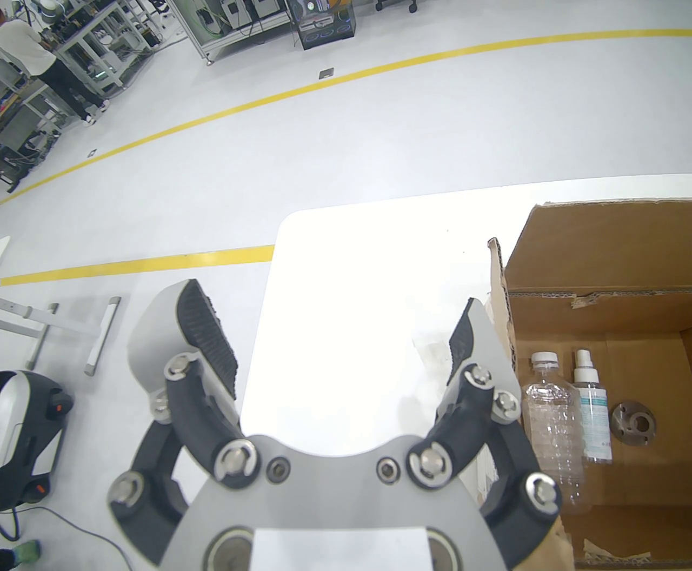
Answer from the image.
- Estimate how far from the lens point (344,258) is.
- about 0.522m
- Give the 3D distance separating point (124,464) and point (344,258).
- about 1.460m
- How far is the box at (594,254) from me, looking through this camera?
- about 0.198m
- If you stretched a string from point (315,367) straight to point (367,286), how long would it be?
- about 0.174m
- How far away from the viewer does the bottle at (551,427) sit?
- about 0.295m
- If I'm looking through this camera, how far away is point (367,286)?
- about 0.485m
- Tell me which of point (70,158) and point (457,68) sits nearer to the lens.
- point (457,68)
